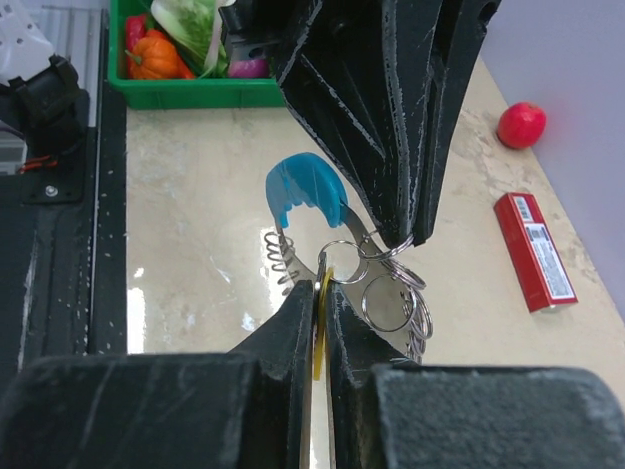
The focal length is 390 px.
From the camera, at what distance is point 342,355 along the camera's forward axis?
80 millimetres

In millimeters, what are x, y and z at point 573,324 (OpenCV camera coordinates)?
(388, 134, 567)

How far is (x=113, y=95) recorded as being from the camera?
620 millimetres

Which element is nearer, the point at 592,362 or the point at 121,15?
the point at 592,362

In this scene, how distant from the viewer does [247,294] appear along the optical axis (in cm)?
50.6

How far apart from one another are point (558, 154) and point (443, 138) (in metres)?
0.68

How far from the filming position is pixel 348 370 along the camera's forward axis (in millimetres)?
70

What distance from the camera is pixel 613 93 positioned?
22.79 inches

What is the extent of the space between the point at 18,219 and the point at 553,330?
2.420ft

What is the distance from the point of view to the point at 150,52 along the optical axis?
565 mm

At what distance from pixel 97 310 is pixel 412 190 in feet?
1.48

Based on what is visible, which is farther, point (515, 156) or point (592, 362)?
point (515, 156)

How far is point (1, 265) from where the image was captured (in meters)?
0.46

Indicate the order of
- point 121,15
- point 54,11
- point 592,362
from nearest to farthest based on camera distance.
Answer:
1. point 592,362
2. point 121,15
3. point 54,11

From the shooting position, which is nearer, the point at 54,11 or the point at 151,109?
the point at 151,109

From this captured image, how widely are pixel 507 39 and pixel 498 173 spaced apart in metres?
0.30

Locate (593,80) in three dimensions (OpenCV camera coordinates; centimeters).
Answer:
(44.3, -24.3, 60.6)

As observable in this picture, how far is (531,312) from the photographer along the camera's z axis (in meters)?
0.56

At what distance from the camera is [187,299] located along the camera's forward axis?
491 mm

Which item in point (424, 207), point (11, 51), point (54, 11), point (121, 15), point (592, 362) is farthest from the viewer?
point (54, 11)

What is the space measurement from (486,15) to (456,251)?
51.1 centimetres

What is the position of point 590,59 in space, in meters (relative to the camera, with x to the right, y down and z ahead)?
(0.440, -0.277, 0.610)

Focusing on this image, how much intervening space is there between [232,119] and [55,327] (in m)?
0.38
